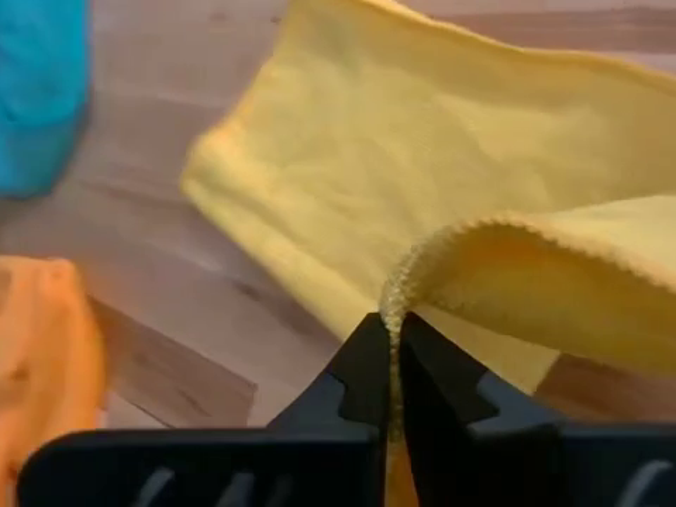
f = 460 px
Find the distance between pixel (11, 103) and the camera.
Approximately 34.6 cm.

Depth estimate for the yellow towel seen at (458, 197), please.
Around 18.9 cm.

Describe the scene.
A dark gripper at the bottom of the view holds the edge of a yellow cloth, lifting part of it above a wooden surface. An orange fabric-like item lies at the lower left, and a blurry blue item is at the upper left.

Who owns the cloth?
Can't tell from the photo.

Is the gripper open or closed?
Closed, pinching some fabric.

